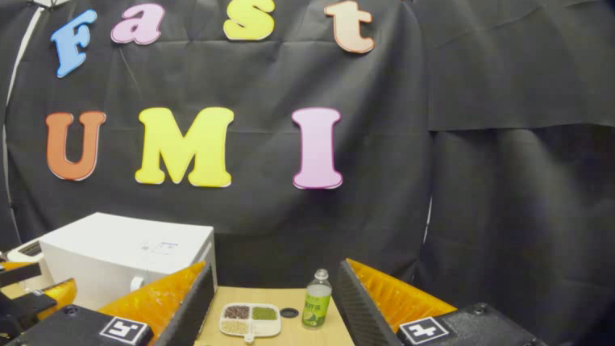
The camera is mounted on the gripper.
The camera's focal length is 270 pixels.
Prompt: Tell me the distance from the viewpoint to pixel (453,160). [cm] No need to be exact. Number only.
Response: 81

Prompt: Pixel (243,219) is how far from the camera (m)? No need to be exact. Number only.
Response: 0.86

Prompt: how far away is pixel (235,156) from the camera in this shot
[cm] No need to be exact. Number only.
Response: 86

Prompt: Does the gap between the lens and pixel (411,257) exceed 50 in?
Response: No.

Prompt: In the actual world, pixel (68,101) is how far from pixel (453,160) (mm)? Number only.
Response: 1545

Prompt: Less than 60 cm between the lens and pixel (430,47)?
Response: No.

